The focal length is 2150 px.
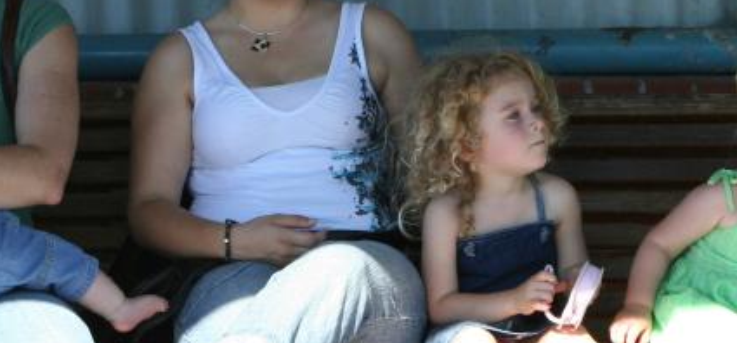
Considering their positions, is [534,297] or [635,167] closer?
[534,297]

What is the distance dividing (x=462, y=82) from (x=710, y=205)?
484 millimetres

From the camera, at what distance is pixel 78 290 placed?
3.70 meters

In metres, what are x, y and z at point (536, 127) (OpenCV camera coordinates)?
(0.29, -0.08, 3.75)

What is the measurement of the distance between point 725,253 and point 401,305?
59cm

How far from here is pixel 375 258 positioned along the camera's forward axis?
367 centimetres

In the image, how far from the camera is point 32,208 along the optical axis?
417cm

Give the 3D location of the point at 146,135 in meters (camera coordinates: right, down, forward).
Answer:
(-0.42, -0.07, 4.01)

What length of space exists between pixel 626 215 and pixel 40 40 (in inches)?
48.4

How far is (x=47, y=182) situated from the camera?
3.73 metres

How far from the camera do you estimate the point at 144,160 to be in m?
3.99

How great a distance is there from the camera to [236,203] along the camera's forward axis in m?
3.96

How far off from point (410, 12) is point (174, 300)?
1030 millimetres

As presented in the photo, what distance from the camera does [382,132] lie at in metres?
3.99

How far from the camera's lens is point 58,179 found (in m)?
3.75

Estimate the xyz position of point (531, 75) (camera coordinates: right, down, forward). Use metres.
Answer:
(0.29, -0.17, 3.82)

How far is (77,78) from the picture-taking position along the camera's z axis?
412 centimetres

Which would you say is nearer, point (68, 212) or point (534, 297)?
point (534, 297)

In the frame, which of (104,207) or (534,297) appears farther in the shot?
(104,207)

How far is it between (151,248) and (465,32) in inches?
37.7

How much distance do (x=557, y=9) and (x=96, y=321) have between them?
1278mm
